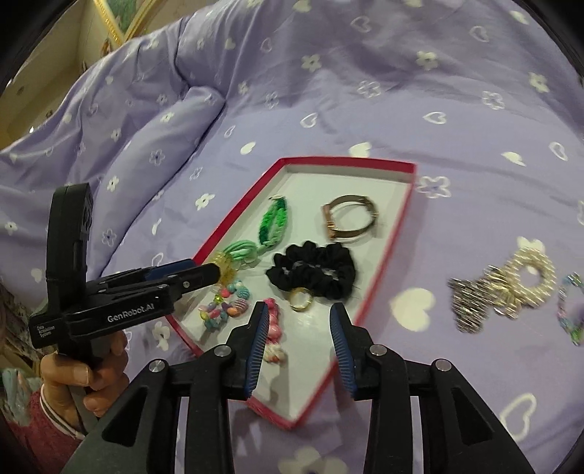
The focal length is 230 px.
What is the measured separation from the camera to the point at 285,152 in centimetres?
38.2

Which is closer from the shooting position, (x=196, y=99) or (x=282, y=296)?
(x=282, y=296)

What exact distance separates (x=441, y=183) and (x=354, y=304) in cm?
18.5

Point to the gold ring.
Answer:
[302, 299]

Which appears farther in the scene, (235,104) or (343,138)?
(235,104)

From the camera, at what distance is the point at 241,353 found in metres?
0.079

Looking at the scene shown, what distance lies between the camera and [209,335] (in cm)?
21.8

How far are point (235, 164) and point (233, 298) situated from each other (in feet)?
0.984

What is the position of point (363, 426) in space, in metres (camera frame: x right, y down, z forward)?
(0.046, 0.122, 0.115)

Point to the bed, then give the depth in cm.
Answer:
(328,90), 37.0 cm

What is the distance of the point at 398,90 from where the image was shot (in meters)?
0.311

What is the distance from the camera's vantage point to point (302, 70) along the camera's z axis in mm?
376

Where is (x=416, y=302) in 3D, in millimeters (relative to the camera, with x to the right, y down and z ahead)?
(98, 43, 162)

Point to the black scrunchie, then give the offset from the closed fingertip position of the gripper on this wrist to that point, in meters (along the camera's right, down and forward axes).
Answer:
[312,269], offset (0.013, -0.019, 0.069)

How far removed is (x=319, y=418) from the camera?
0.130m

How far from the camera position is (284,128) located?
422mm

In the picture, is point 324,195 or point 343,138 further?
point 343,138

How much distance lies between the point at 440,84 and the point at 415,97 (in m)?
0.063

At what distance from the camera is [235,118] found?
531mm

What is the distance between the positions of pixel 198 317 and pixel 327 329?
15.5 centimetres
